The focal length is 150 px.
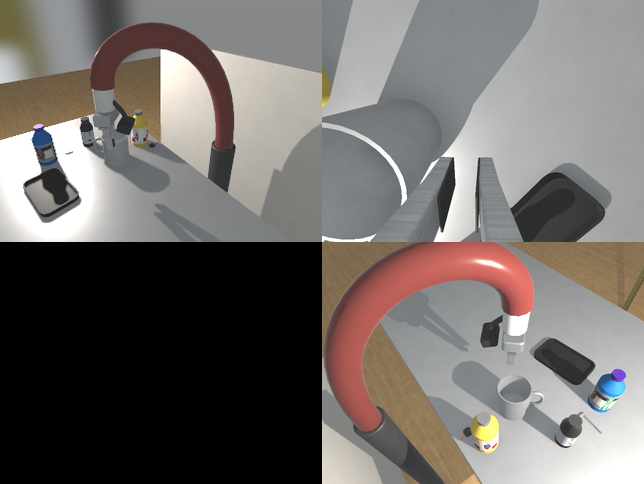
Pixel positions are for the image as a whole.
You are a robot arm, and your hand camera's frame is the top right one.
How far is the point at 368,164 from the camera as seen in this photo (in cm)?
17.0

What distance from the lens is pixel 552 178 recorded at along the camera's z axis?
20.1 cm

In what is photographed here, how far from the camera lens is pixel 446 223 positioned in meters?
0.23

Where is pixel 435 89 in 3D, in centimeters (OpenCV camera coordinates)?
(-5.5, -3.7, 17.6)

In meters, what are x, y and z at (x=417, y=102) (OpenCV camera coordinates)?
(-0.077, -0.022, 0.179)

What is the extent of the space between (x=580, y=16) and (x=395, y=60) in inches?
8.07

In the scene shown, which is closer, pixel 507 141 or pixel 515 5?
pixel 515 5

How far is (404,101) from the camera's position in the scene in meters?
0.17

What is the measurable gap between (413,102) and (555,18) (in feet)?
0.59

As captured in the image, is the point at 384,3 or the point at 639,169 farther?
the point at 639,169

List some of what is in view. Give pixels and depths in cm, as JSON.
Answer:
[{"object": "mug", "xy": [366, 172], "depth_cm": 16.2}, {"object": "tray", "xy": [556, 211], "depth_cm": 22.6}]

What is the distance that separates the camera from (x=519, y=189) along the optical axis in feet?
0.71

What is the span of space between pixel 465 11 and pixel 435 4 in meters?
0.03

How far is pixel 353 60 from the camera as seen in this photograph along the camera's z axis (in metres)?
0.17

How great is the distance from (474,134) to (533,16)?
0.15m

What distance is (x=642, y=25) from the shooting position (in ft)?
0.54

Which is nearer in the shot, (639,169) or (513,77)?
(513,77)

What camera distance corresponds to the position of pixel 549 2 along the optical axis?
156 mm
